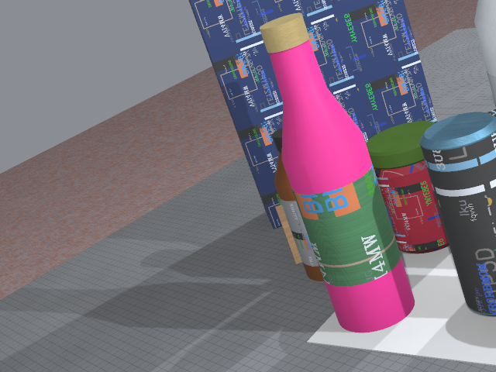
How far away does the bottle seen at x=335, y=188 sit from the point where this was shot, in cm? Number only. 57.7
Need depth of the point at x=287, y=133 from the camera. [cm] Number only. 58.3
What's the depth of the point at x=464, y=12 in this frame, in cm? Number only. 481.1
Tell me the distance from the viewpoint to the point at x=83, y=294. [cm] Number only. 86.8
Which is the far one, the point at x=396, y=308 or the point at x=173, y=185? point at x=173, y=185
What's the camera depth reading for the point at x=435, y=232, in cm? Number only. 68.4
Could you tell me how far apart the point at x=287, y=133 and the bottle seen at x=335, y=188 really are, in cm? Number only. 5.1
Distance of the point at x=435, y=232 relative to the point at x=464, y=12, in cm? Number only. 438.7
